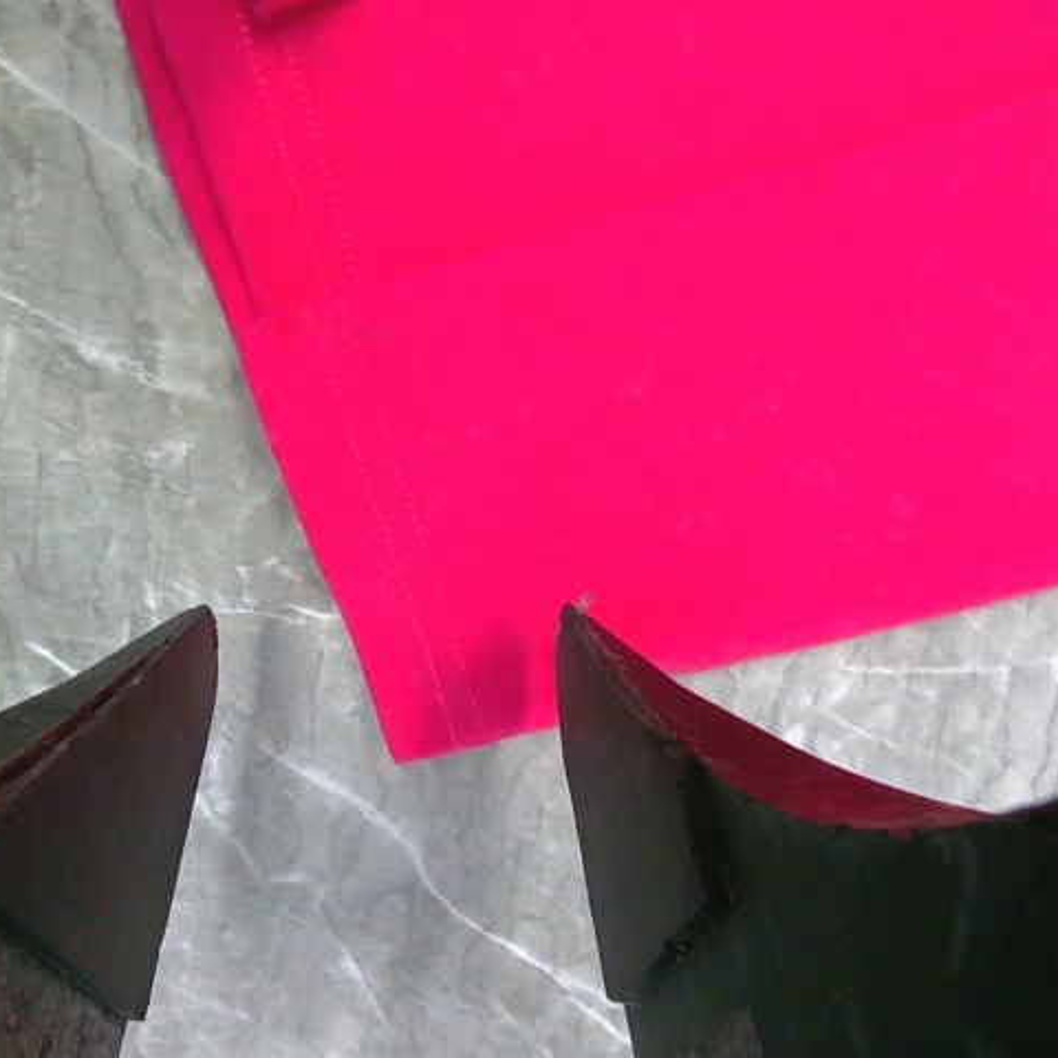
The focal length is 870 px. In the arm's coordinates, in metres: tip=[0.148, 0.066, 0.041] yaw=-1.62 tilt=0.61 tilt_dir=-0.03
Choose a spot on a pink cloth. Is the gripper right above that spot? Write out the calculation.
Pink cloth: pixel (675, 309)
Where the gripper would land: (389, 575)
Offset right in the image ≈ 0.055 m
Offset up in the image ≈ 0.053 m
Image right, in the arm's axes = (cos(yaw), sin(yaw)) = (cos(-1.62), sin(-1.62)) = (-0.049, -0.999)
Image up, in the arm's axes = (-sin(yaw), cos(yaw)) = (0.999, -0.049)
Move = offset right × image right + offset up × image up = 0.055 × (-0.049, -0.999) + 0.053 × (0.999, -0.049) = (0.050, -0.058) m
Goal = tip + move = (0.148, 0.066) + (0.050, -0.058) = (0.198, 0.008) m
Length of the move = √(0.050² + (-0.058)²) = 0.077 m
Lined up (within 0.02 m)? 0.077 ≥ 0.02, so no
